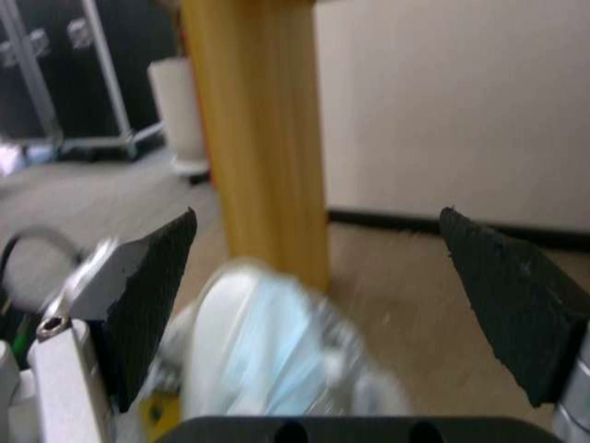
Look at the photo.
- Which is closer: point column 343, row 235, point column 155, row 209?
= point column 343, row 235
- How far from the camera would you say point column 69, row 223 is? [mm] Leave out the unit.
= 1423
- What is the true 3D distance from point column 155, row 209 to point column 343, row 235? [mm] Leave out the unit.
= 926
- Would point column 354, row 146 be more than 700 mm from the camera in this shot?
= Yes.
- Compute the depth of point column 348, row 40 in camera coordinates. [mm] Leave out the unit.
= 875
